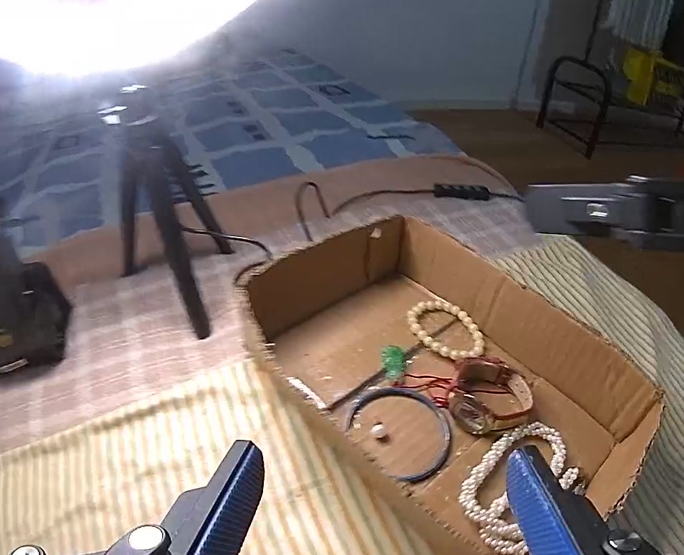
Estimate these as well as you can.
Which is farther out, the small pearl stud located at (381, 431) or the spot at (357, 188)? the spot at (357, 188)
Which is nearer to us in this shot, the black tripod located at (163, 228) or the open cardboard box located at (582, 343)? the open cardboard box
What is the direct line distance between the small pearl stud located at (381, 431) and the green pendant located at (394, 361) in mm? roughly 56 mm
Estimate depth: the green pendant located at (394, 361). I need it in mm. roughly 312 mm
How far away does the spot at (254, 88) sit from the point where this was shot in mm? roughly 956 mm
